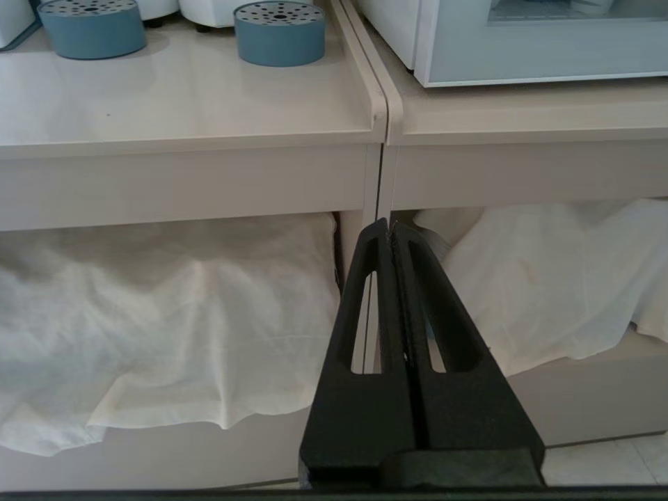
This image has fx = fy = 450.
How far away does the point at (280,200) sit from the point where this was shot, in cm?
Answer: 50.8 cm
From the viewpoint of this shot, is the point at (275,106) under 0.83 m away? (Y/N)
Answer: Y
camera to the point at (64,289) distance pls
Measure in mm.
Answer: 704 mm
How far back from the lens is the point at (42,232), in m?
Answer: 0.742 m
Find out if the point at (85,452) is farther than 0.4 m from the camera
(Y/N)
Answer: Y
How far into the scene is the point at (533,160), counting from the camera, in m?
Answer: 0.500 m
